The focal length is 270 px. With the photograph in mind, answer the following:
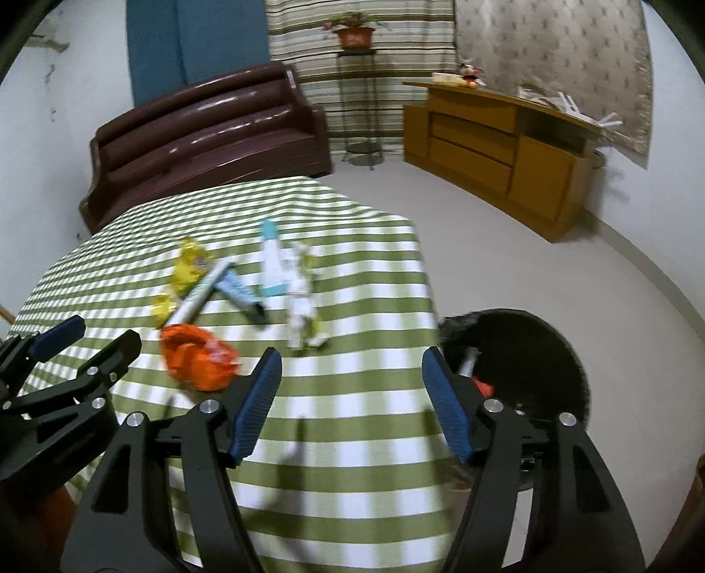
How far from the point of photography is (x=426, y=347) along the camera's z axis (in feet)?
0.527

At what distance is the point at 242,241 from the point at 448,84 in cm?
164.5

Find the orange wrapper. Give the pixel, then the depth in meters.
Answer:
(198,362), 0.135 meters

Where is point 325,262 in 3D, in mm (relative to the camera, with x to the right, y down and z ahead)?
(-23, -20, 227)

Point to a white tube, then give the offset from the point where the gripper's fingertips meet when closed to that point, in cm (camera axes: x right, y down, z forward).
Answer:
(467, 362), offset (14.8, 6.3, 19.4)

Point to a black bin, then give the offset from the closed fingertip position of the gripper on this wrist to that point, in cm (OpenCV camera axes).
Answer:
(542, 344), offset (24.4, 4.0, 15.6)

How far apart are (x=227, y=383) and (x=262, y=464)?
0.051 metres

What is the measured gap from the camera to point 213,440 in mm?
60

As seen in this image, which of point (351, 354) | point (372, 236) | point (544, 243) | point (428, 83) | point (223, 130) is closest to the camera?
point (351, 354)

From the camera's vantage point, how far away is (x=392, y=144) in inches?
80.31

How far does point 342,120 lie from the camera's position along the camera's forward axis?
1884mm

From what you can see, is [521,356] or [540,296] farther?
[540,296]

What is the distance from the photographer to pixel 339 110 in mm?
1830

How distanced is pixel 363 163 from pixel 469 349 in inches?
77.16

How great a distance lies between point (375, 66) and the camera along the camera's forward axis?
5.380 feet

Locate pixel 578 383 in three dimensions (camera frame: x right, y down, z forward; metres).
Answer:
(0.272, 0.118, 0.230)

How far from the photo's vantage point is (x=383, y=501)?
0.317 ft

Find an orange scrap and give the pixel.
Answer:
(485, 388)

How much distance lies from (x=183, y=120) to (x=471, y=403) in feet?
7.772

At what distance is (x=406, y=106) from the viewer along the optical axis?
1.648m

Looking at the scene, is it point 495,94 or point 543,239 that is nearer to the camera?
point 495,94
